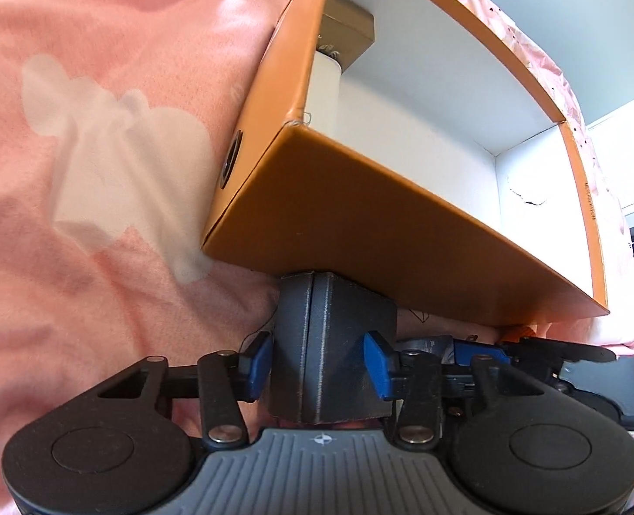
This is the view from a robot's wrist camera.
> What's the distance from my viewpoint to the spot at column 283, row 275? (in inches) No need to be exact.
approximately 7 in
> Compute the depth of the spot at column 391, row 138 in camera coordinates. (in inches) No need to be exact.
approximately 10 in
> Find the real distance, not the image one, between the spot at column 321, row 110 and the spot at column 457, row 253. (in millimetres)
approximately 131 mm
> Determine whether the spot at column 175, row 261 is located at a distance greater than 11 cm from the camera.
yes
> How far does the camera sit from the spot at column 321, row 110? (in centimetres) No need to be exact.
approximately 19 cm
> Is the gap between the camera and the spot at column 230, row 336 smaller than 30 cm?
yes
